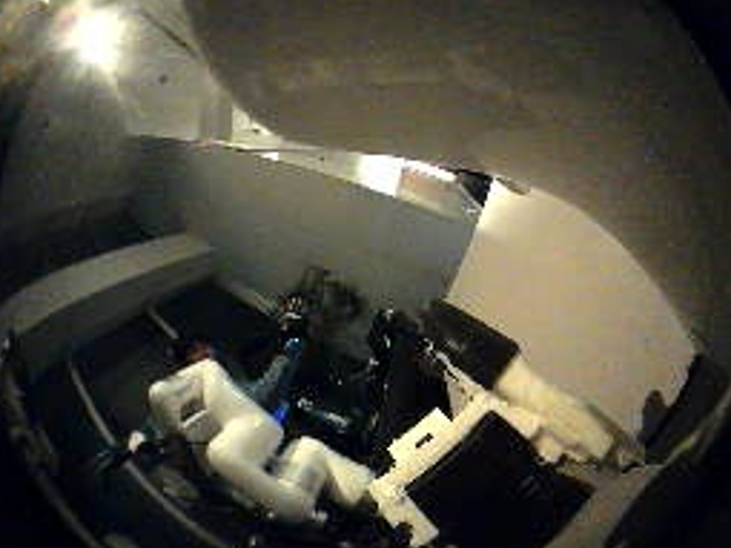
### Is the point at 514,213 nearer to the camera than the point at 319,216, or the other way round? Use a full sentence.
Depth-wise, of the point at 319,216 and the point at 514,213, the nearer is the point at 514,213.

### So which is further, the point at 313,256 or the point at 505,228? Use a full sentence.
Given the point at 313,256 and the point at 505,228, the farther one from the lens is the point at 313,256.

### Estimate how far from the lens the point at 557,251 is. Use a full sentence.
The point at 557,251 sits 30.6 cm from the camera.

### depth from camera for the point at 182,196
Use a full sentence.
The depth of the point at 182,196 is 235.4 cm.

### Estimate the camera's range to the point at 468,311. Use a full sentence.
The range from the camera to the point at 468,311 is 65.2 cm.

